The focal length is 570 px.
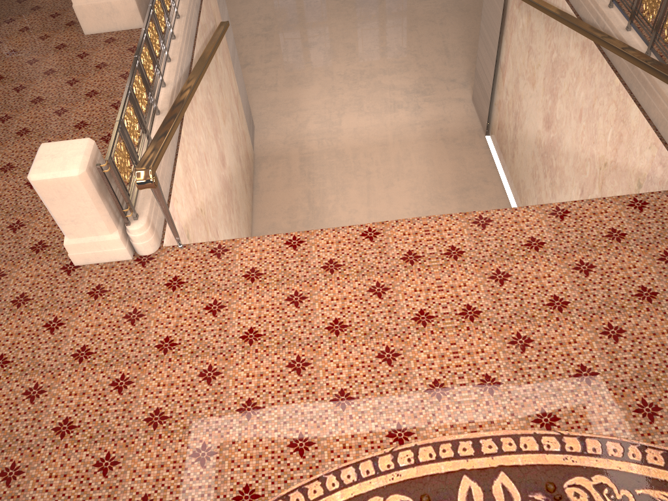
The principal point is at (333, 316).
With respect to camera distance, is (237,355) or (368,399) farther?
(237,355)

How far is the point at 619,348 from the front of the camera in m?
3.48

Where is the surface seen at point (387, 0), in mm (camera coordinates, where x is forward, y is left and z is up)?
(12806, -1185, 7045)

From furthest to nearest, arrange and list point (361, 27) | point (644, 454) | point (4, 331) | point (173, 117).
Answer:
point (361, 27)
point (173, 117)
point (4, 331)
point (644, 454)

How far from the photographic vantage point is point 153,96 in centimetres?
491

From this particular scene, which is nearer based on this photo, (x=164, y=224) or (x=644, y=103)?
(x=164, y=224)

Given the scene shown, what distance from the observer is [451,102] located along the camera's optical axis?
10253 millimetres

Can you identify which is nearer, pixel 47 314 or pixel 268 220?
pixel 47 314

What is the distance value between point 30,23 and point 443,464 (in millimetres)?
7159

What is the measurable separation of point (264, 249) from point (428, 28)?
382 inches

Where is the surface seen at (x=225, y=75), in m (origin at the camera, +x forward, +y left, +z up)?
(7.85, 1.48, 3.29)

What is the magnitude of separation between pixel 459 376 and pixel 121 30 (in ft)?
18.9

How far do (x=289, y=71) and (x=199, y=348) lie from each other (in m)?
9.13

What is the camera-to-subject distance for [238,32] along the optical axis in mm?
12515

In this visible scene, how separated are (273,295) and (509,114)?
6024 millimetres

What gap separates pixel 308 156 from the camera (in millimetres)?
9679

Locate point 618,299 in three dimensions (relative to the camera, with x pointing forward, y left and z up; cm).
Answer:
(370, -183, 11)

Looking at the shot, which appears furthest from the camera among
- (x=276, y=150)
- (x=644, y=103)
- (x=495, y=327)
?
(x=276, y=150)

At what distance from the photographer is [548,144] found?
701 centimetres

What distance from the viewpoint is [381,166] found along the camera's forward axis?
936 centimetres

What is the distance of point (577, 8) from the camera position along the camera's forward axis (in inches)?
232

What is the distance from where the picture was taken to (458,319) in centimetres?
372

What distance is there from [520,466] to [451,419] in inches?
17.6
